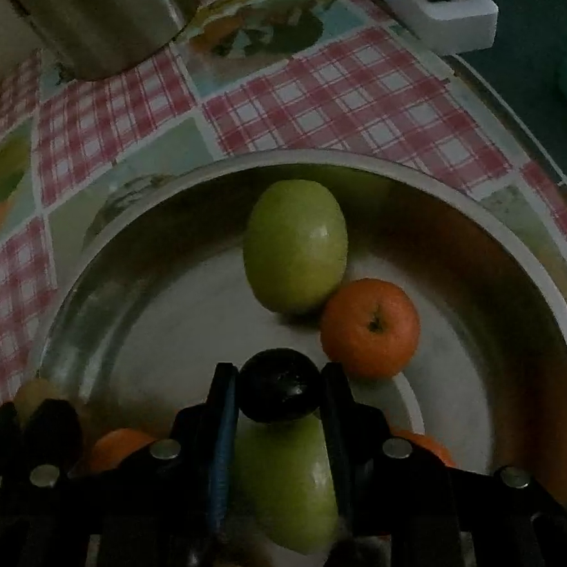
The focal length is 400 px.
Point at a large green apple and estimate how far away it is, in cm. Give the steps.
Pixel: (296, 246)
Opposite edges: (295, 179), (295, 316)
Size in pixels = 316 − 179 = 137 px
Actual size ≈ 5.0 cm
Depth = focal length × actual size ÷ size in pixels = 400 × 5.0 ÷ 137 = 14.6 cm
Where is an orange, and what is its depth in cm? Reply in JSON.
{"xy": [370, 326], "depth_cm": 12.9}
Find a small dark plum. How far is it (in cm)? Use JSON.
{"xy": [282, 384], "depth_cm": 11.1}
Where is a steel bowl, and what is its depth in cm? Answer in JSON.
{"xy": [521, 281], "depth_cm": 11.9}
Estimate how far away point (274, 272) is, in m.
0.140
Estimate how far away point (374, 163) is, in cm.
14.4
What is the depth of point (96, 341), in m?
0.173
